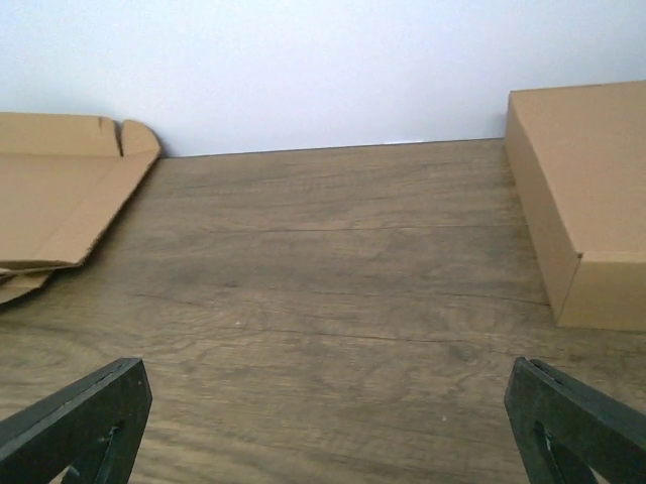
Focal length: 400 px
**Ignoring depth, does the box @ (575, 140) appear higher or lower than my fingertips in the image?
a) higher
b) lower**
a

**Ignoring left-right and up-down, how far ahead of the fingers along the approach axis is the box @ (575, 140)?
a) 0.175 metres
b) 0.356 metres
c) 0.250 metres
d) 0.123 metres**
c

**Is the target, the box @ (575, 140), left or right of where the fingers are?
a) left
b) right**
b

